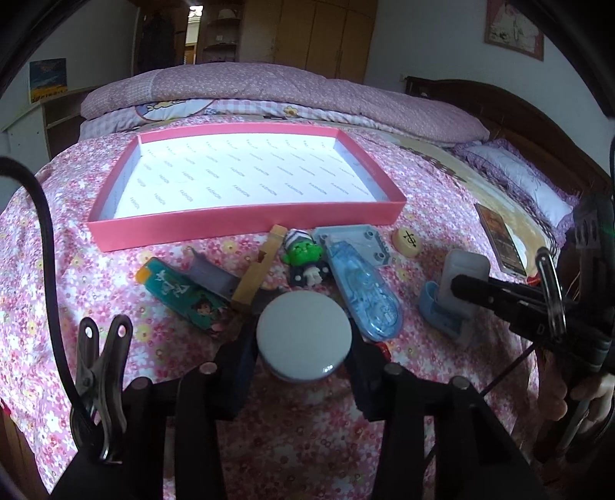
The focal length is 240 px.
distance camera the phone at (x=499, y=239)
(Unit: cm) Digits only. 28.3
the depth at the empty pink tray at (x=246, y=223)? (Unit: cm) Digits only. 17.1
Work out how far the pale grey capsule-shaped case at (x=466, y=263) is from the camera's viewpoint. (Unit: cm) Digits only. 15.0
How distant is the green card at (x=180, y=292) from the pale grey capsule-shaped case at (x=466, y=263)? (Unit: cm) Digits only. 20.5
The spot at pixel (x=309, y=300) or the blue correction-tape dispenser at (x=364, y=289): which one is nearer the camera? spot at pixel (x=309, y=300)
